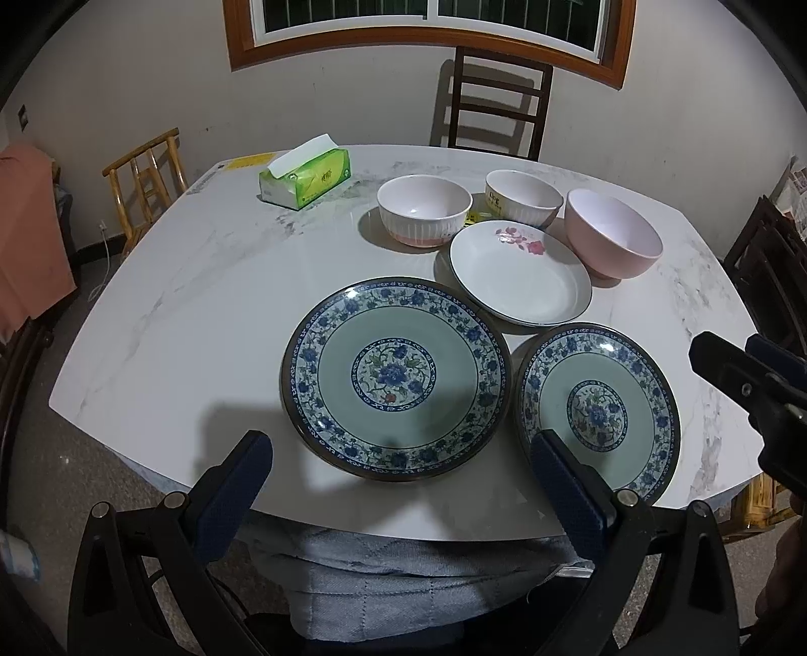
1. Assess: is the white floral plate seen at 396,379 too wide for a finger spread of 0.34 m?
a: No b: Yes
a
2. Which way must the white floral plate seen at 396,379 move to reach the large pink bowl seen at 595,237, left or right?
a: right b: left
a
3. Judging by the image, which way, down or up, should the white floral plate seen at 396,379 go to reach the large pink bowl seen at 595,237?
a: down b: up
b
